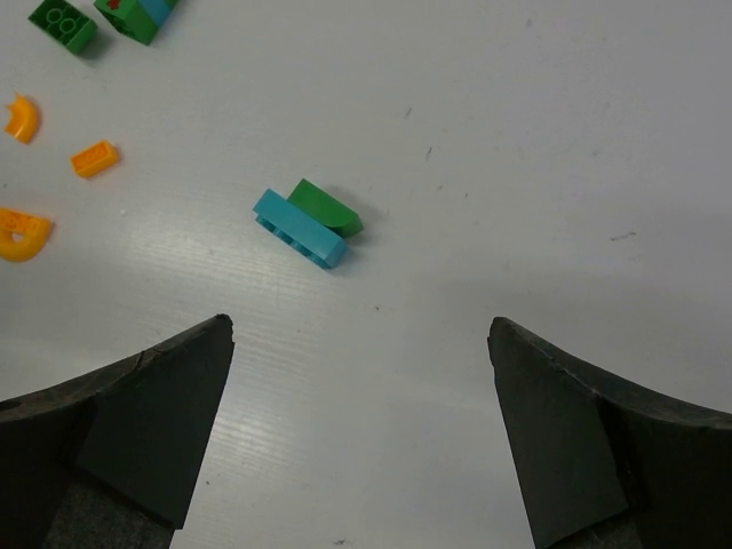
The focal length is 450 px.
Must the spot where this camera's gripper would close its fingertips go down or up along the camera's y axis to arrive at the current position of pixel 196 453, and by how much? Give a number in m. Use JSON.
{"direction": "down", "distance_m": 0.031}

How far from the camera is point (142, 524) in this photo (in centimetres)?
9.4

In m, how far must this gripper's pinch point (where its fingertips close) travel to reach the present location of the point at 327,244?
0.155

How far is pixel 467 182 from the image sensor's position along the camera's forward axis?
329 millimetres

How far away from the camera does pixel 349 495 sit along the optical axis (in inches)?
11.74

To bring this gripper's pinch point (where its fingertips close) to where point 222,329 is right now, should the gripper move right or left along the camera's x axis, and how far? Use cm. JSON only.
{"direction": "left", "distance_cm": 4.3}

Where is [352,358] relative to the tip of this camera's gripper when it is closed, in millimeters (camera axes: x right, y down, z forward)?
(-10, 42, 165)

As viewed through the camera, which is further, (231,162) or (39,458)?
(231,162)

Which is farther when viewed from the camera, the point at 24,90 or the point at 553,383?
the point at 24,90

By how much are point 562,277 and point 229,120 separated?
278mm

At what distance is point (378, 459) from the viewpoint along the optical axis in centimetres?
30.1

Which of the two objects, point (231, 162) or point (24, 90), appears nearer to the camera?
point (231, 162)

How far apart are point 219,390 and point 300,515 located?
20.3cm

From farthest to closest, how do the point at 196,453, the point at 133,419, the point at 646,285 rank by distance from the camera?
the point at 646,285
the point at 196,453
the point at 133,419

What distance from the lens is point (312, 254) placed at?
303 mm

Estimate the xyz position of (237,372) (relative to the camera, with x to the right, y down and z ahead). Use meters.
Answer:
(-0.098, 0.071, 0.319)

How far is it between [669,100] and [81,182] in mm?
456

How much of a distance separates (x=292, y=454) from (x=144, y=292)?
0.163 meters

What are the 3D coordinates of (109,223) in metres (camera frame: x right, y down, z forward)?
(-0.208, -0.038, 0.348)

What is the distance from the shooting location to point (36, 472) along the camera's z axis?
0.214 feet

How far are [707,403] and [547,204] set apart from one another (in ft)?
0.544

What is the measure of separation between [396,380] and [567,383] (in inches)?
8.93

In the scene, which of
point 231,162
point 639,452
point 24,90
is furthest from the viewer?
point 24,90

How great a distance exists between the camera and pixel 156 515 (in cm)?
10.0

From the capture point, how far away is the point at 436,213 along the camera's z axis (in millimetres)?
327

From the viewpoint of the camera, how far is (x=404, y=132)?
0.340 meters

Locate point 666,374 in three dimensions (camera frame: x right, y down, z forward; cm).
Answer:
(19.2, 6.8, 29.4)
